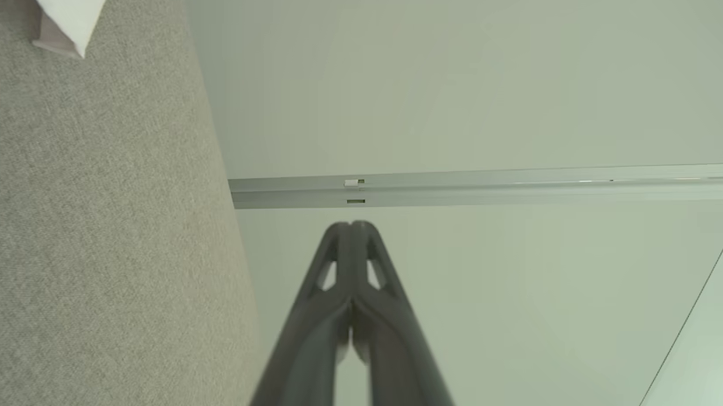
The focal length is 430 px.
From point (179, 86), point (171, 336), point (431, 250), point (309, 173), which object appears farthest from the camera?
point (431, 250)

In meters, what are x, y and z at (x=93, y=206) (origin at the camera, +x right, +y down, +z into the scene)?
(-0.139, 0.002, 0.212)

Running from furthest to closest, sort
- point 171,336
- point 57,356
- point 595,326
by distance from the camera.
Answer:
point 595,326, point 171,336, point 57,356

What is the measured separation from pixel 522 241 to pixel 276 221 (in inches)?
18.86

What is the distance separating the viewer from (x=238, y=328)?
44.0 centimetres

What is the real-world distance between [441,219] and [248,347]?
464mm

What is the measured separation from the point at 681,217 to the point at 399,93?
579 millimetres

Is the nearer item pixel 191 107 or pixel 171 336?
pixel 171 336

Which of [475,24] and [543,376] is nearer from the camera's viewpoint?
[475,24]

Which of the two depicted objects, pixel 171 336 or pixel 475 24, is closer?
pixel 171 336

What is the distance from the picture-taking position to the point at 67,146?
0.195 meters

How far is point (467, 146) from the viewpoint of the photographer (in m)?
0.743

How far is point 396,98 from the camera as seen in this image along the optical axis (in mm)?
698

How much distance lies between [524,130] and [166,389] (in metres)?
0.653

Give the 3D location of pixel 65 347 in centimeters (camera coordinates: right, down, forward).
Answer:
(-13.9, 6.8, 18.8)

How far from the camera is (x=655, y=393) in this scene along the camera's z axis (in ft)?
3.400

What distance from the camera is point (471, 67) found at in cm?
67.3

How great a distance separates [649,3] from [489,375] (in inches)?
32.73

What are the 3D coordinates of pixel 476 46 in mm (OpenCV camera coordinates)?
(174, -237, 656)

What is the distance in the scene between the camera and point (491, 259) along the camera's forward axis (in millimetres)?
866

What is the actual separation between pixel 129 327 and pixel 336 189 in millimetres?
563

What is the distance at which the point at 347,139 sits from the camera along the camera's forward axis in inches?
28.97

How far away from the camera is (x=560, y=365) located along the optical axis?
3.335 feet
